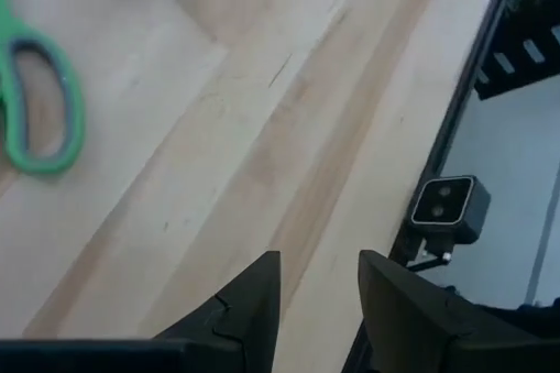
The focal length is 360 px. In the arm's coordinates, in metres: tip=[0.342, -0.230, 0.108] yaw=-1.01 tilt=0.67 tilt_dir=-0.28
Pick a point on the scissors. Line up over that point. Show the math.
Scissors: pixel (11, 36)
Where the gripper would land: (204, 247)
Gap right in the picture ≈ -0.097 m
Gap up in the picture ≈ 0.103 m
Picture right, in the arm's axes = (cos(yaw), sin(yaw)) = (cos(-1.01), sin(-1.01)) = (0.532, -0.847)
Picture up, in the arm's axes = (-sin(yaw), cos(yaw)) = (0.847, 0.532)
Move = gap right · picture right + gap up · picture up = -0.097 · (0.532, -0.847) + 0.103 · (0.847, 0.532) = (0.036, 0.137) m
New position = tip + move = (0.342, -0.230) + (0.036, 0.137) = (0.378, -0.093) m
Length of the move = √(0.036² + 0.137²) = 0.142 m
Lined up before the move (within 0.02 m)? 0.142 ≥ 0.02, so no
